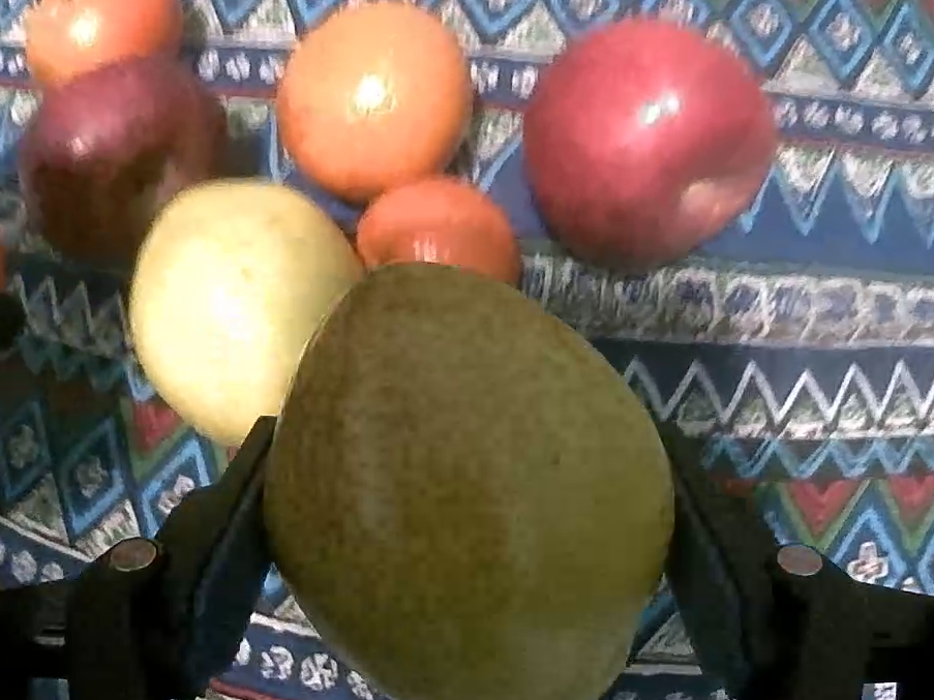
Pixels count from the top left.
<question>If a vertical line swept across the image from left to right, which would it hit last: the yellow-green fruit at 468,487 or the dark red apple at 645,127?</question>
<answer>the dark red apple</answer>
<question>Suppose the image is cut down the middle and the two halves trade places. Would the dark red apple then sit in the right-hand half?</question>
<answer>no</answer>
<question>If rows were numbered upward starting from the bottom edge, which of the dark red apple or the yellow-green fruit at 468,487 would be in a lower-numbered row?</question>
<answer>the yellow-green fruit</answer>
<question>If the image is covered over from the bottom upward, is the dark red apple hidden before the yellow-green fruit at 468,487?</question>
<answer>no</answer>
<question>Raising the minimum range of a depth filter until one of the yellow-green fruit at 468,487 or the dark red apple is dropped, which goes first?</question>
<answer>the yellow-green fruit</answer>
<question>If they were matching objects, which would take up fewer pixels in this wrist-camera shot, the dark red apple or the yellow-green fruit at 468,487?</question>
<answer>the dark red apple</answer>
